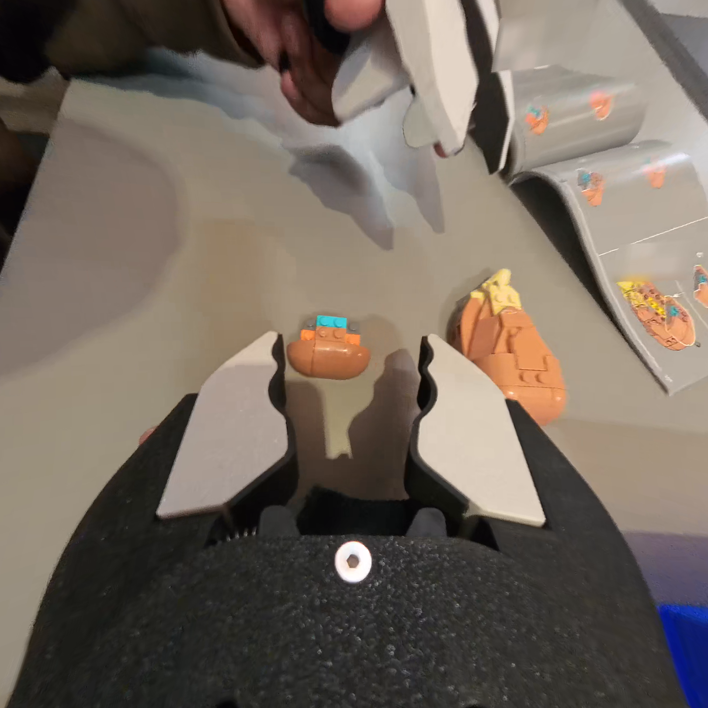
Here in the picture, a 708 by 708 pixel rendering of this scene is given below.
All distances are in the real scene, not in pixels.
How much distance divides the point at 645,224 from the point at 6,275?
0.40 meters

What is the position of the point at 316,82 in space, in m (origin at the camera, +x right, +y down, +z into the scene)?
(-0.022, -0.157, 0.172)

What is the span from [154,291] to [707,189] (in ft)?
1.44

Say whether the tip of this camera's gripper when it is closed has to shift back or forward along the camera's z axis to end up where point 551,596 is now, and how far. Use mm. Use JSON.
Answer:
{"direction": "back", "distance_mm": 98}

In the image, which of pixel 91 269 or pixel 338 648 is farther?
pixel 91 269

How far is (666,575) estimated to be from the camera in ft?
0.48

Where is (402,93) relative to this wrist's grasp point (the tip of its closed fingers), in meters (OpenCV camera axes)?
(0.043, -0.220, 0.116)

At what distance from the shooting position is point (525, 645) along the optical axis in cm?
4.2

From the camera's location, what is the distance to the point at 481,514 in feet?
0.20

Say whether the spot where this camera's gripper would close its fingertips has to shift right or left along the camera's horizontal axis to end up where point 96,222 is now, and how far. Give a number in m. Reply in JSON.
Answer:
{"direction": "left", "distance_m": 0.159}

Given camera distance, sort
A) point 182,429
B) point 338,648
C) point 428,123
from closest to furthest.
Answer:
1. point 338,648
2. point 182,429
3. point 428,123

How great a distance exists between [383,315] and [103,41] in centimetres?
27.0

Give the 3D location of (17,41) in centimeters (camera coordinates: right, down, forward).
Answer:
(-22.6, -21.0, 20.0)

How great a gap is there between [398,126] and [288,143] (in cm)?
9.2

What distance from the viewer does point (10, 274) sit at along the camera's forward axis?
0.17 metres

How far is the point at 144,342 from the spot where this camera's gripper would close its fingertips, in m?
0.11

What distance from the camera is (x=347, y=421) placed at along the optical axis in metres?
0.16

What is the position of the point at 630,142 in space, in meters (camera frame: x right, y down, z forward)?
(0.233, -0.178, 0.250)

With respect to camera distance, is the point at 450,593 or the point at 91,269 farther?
the point at 91,269

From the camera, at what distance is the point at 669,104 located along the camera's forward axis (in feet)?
0.98

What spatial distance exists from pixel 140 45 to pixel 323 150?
0.14m

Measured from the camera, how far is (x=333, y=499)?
0.471ft

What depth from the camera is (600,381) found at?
0.593 ft

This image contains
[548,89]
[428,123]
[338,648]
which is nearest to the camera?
[338,648]

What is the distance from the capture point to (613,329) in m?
0.20

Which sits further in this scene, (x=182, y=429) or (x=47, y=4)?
(x=47, y=4)

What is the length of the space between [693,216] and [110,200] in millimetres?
408
